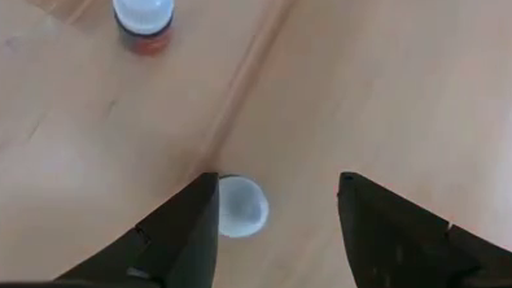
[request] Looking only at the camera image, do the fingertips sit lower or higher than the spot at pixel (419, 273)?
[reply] higher
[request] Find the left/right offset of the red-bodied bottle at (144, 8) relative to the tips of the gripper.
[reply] left 40 millimeters
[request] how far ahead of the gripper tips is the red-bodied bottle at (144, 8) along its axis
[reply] roughly 28 millimeters
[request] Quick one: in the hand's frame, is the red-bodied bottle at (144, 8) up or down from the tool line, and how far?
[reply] up 45 millimeters
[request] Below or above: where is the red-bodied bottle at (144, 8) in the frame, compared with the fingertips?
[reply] above
